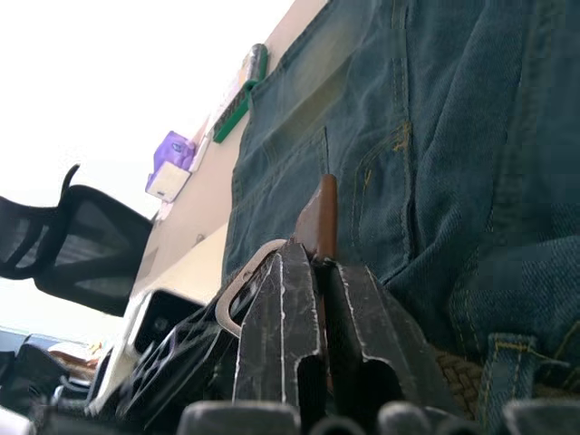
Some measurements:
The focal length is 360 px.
Compute the depth of pixel column 561, row 265 in camera coordinates. (Unit: centimetres) Roughly is fine.
11
depth of the buckle at column 237, row 293
(Unit: centimetres) Roughly is fine.
14
camera to pixel column 454, row 154 distance pls
(Unit: centimetres) Roughly is fine.
16
From the camera, how far is pixel column 480, row 275 (centimetres)? Roughly is fine.
13
I'm wondering how far the buckle at column 237, row 293 is from pixel column 401, row 354. (Unit: centimetres) Roughly is fine.
9
Tell me if pixel column 561, row 101 is farther away than pixel column 333, row 156. Write 1 for yes and 0 for no.
0
What's the spatial distance between pixel column 561, row 101 and pixel column 525, row 140 (centimetres)? Roughly is fine.
2
In this picture, how far from the camera is pixel column 525, row 140 (centimetres)? Roughly is fine.
14
